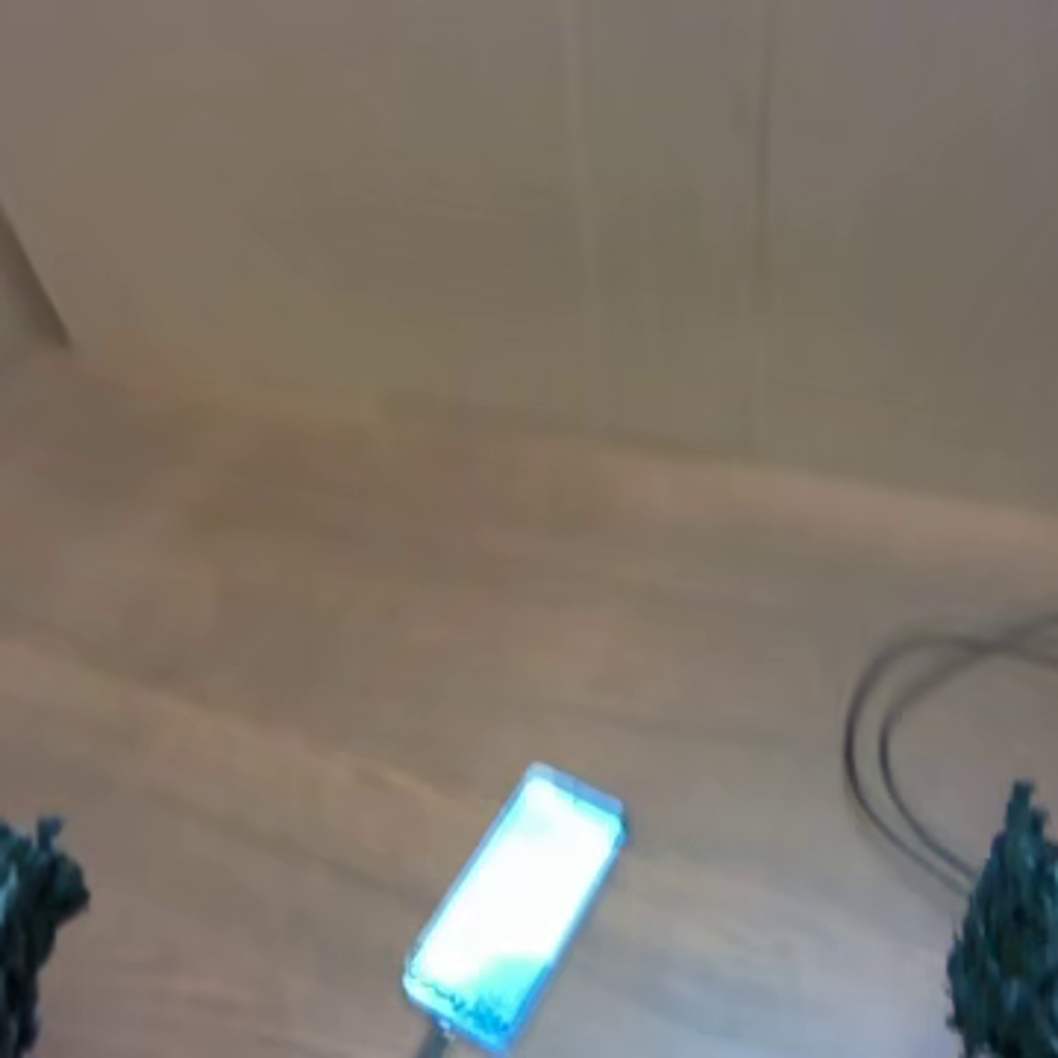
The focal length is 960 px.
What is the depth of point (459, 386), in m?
0.930
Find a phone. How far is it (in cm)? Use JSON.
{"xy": [489, 950], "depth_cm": 57.2}
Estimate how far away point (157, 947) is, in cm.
60.3
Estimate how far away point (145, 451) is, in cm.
97.9
